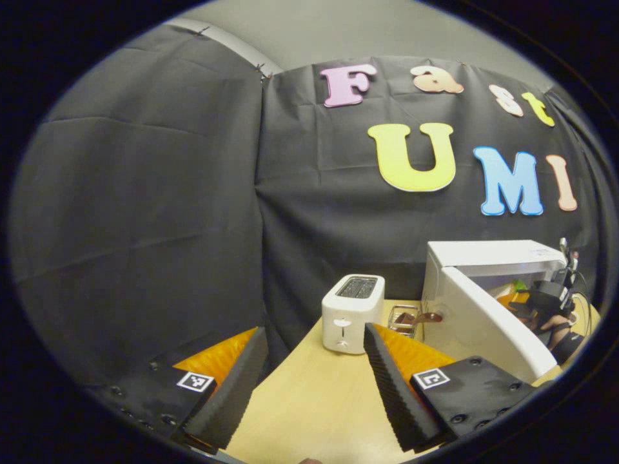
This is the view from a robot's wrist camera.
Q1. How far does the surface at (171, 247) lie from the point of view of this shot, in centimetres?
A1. 49.4 cm

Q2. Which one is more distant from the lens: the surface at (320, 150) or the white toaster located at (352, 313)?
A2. the surface at (320, 150)

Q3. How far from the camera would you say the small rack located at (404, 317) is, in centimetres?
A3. 44.2 cm

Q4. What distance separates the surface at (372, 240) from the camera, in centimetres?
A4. 72.0 cm

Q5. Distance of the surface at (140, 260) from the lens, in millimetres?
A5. 403 mm

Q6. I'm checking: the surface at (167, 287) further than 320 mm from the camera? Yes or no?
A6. yes

